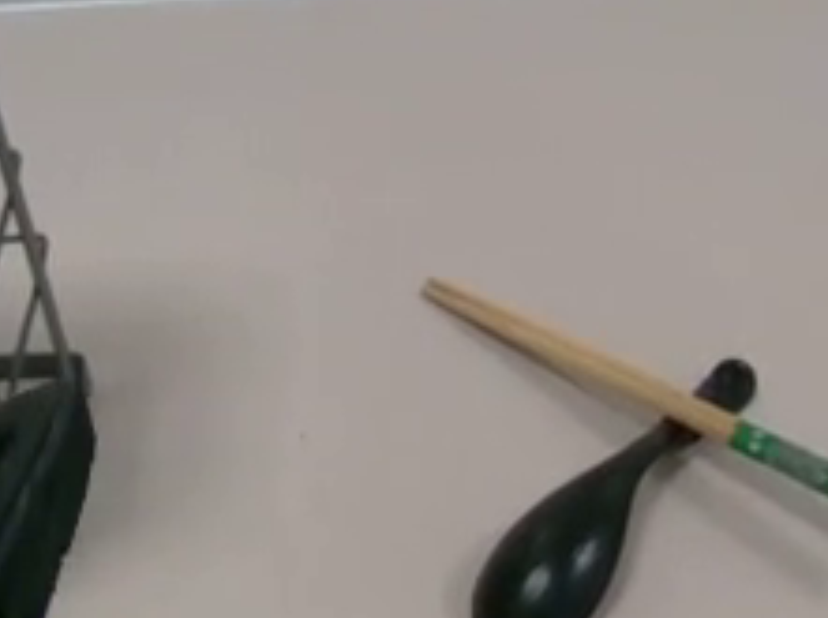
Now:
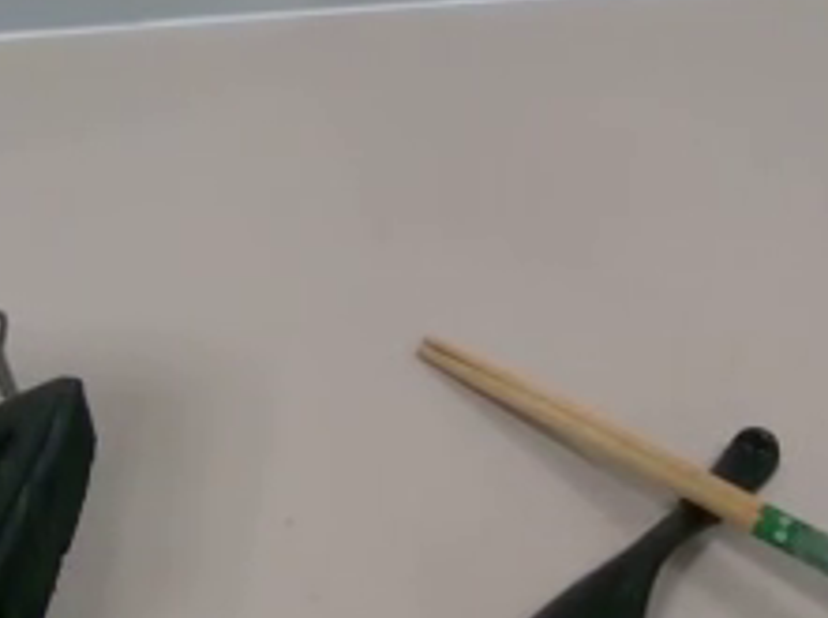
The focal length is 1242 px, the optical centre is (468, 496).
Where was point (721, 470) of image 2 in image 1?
[702, 393]
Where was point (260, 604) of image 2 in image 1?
[276, 505]
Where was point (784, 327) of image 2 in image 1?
[764, 275]
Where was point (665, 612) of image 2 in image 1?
[646, 513]
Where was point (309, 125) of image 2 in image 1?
[321, 91]
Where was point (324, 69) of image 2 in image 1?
[335, 40]
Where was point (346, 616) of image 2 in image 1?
[355, 515]
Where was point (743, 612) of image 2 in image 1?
[718, 513]
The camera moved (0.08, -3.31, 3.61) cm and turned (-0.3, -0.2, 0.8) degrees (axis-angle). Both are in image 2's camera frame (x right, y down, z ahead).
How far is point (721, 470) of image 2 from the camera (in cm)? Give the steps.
Match in image 1: (702, 393)
Lens distortion: small
With the camera's turn undone = (702, 393) rotated by (0.3, 0.2, -0.8) degrees = (705, 383)
Parallax in y = 383 - 470 = -87 px
Pixels from centre = 383 - 496 = -113 px
Depth = (focal length * move down - pixels from centre * move ahead) / parallax = (1242 * (-3.31) - (-113) * 3.61) / (-87) = (-4111.02 - (-407.93)) / (-87) = -3703.09 / (-87) = 42.6 cm
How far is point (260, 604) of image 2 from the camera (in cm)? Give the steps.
Match in image 1: (276, 505)
Lens distortion: small
With the camera's turn undone = (276, 505) rotated by (0.3, 0.2, -0.8) degrees = (281, 501)
Parallax in y = 501 - 604 = -103 px
Pixels from centre = 501 - 496 = 5 px
Depth = (focal length * move down - pixels from centre * move ahead) / parallax = (1242 * (-3.31) - 5 * 3.61) / (-103) = (-4111.02 - 18.05) / (-103) = -4129.07 / (-103) = 40.1 cm
